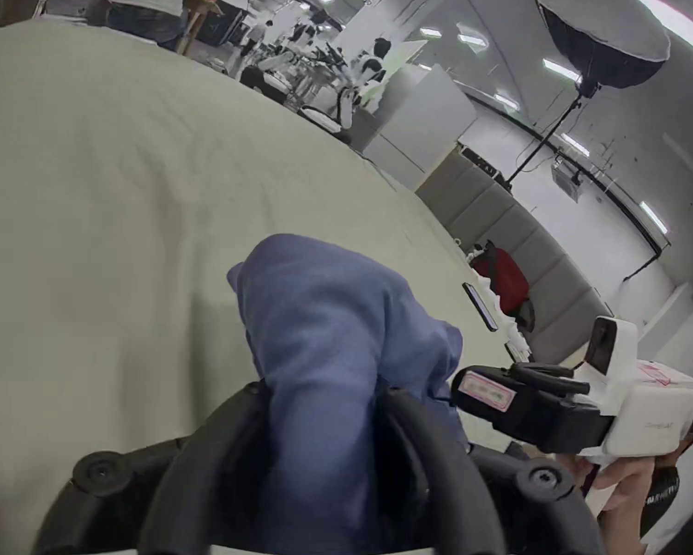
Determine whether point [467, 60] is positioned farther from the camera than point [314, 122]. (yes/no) yes
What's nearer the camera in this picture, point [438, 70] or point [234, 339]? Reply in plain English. Checking point [438, 70] against point [234, 339], the one with less depth is point [234, 339].
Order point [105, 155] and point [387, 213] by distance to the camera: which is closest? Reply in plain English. Of point [105, 155] and point [387, 213], the shallower in depth is point [105, 155].
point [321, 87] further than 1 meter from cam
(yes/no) yes
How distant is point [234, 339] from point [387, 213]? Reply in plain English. Point [387, 213] and point [234, 339] are 0.56 meters apart.
